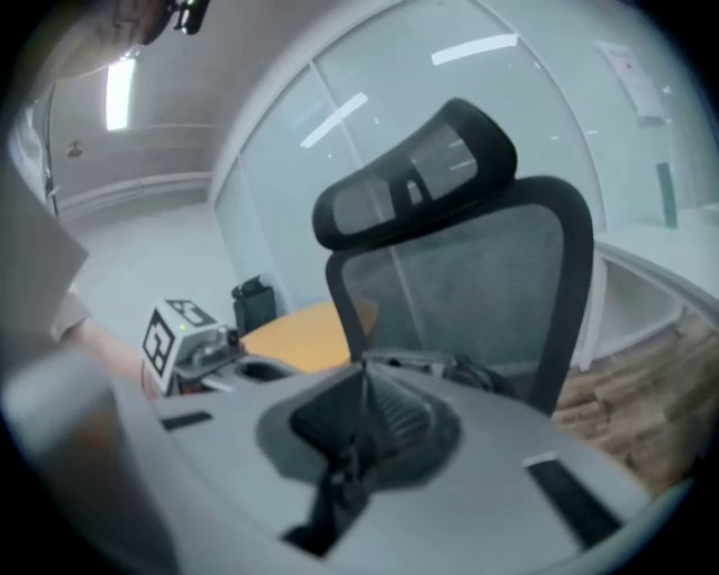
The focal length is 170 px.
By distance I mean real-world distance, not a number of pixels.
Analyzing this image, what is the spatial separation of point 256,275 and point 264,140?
124.0 centimetres

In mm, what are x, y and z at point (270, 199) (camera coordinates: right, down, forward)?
(-705, -650, 1119)

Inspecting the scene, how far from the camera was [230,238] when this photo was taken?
1.67m

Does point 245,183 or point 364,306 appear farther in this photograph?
point 245,183

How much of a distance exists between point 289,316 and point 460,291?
3.630 feet

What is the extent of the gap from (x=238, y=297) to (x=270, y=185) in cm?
140.3

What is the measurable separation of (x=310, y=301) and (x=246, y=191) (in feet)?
3.81

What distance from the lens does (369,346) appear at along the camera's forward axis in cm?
40.4

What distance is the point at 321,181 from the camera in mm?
873

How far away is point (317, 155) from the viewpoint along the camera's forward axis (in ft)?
2.70

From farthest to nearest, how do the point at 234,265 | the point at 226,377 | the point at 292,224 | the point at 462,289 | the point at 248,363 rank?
the point at 234,265 > the point at 292,224 > the point at 462,289 > the point at 248,363 > the point at 226,377

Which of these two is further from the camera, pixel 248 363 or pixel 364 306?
pixel 364 306

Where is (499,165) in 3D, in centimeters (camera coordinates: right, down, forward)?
(14.4, -12.5, 12.7)

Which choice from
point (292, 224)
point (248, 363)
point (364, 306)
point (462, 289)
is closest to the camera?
point (248, 363)

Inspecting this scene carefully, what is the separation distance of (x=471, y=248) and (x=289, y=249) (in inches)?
47.69

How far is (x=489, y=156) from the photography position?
0.13 metres

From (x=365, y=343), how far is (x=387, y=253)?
0.733 ft

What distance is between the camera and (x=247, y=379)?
0.13 m

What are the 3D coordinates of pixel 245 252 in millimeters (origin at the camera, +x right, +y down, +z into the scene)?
(-1232, -340, 1559)

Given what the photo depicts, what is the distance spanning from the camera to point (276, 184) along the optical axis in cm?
103.8

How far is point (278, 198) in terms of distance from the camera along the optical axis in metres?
1.07

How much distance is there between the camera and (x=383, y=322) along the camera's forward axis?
38.0cm

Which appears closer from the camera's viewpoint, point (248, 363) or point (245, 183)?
point (248, 363)
